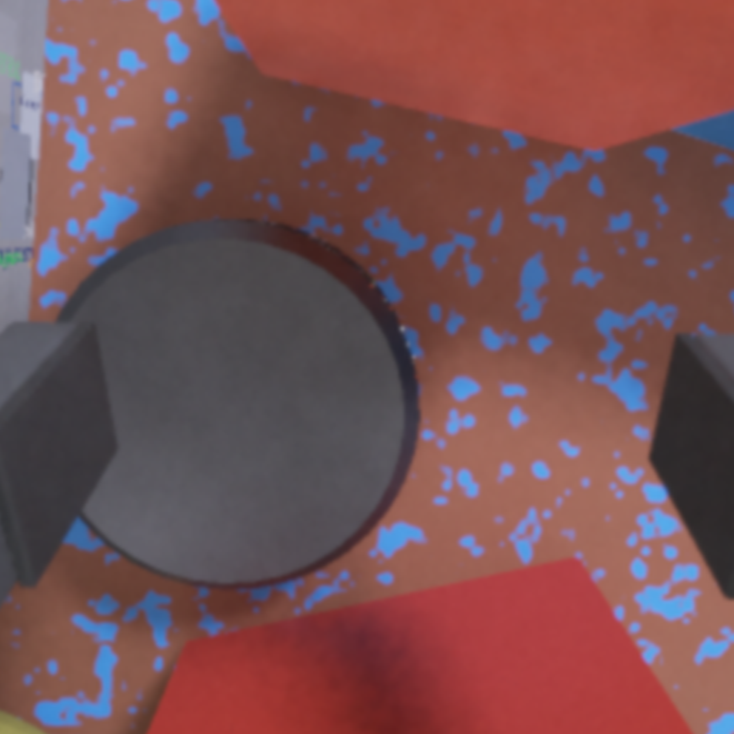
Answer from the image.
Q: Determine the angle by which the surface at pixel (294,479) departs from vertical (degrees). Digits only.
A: 90
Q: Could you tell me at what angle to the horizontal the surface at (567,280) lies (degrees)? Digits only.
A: 0
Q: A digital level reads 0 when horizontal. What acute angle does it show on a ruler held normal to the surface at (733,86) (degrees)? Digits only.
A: 0
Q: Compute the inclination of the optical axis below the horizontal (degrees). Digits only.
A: 78
